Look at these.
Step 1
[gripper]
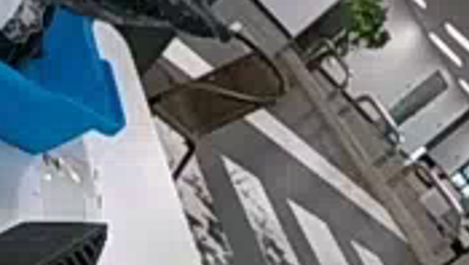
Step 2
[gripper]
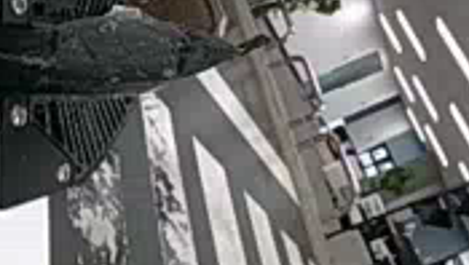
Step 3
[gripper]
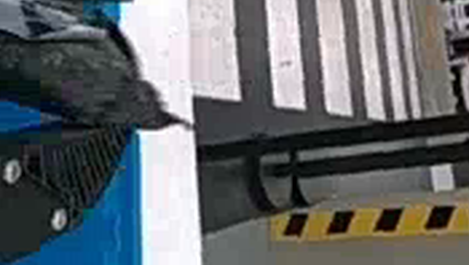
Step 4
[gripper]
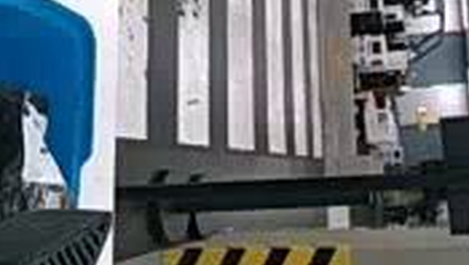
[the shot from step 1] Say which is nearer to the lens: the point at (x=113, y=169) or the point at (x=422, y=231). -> The point at (x=113, y=169).
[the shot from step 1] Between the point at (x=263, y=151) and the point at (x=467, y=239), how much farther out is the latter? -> 2.26 meters.
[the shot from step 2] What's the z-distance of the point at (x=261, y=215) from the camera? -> 4.82 meters.
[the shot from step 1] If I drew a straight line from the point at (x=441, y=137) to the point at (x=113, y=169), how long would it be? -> 6.59 meters.
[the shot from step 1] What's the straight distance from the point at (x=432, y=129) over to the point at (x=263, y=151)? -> 3.09 meters.
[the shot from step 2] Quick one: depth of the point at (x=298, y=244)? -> 5.96 meters.
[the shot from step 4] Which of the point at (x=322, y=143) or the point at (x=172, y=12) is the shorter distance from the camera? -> The point at (x=172, y=12).
